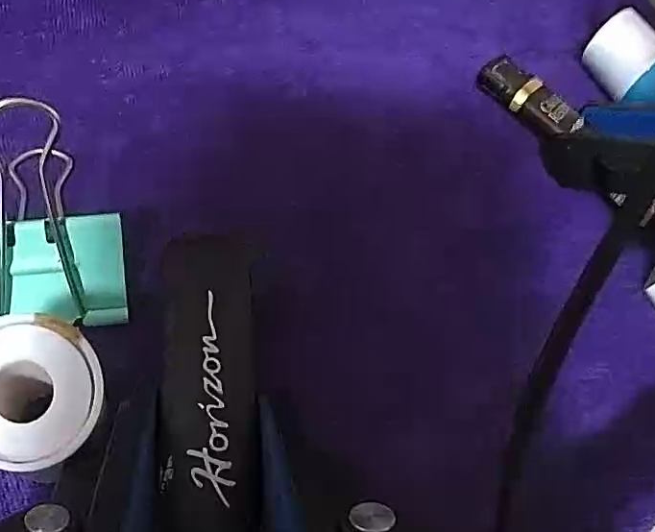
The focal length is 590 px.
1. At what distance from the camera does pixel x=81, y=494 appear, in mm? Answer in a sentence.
Pixel x=81, y=494 has a depth from the camera of 81 mm.
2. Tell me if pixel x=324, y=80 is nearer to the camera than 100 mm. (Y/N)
N
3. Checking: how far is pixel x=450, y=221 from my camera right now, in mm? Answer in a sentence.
The camera's distance to pixel x=450, y=221 comes out to 174 mm.
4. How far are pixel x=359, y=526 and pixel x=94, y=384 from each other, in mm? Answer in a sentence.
Measured in 3D, the distance from pixel x=359, y=526 to pixel x=94, y=384 is 54 mm.
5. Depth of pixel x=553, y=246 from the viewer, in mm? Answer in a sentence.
From the lens, pixel x=553, y=246 is about 183 mm away.
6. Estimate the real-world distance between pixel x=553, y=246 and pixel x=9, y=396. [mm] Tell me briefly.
Straight-line distance, pixel x=553, y=246 to pixel x=9, y=396: 161 mm.
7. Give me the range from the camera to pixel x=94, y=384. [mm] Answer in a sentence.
From the lens, pixel x=94, y=384 is about 99 mm away.
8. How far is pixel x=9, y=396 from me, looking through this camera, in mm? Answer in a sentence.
The camera's distance to pixel x=9, y=396 comes out to 94 mm.
